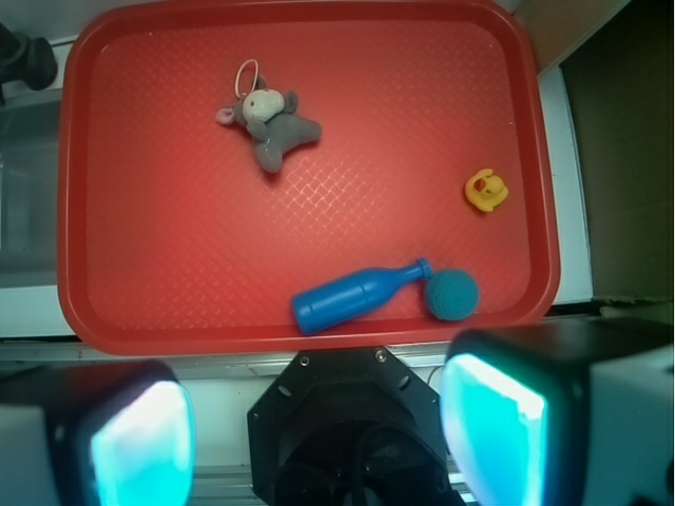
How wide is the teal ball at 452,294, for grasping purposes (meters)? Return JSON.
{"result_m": 0.041}
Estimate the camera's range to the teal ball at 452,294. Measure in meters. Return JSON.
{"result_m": 0.261}
